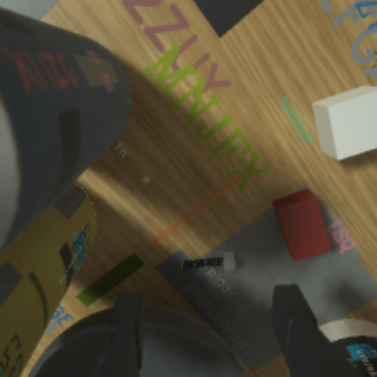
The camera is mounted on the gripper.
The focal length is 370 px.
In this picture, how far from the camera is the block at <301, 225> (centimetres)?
Its depth is about 18.4cm.

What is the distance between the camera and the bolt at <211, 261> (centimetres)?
Roughly 19.7cm from the viewpoint.

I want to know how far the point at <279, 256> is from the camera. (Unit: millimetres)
That's 204mm.

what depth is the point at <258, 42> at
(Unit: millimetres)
Maybe 172mm.

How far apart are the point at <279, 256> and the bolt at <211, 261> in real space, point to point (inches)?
~1.5in

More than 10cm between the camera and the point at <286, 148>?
yep

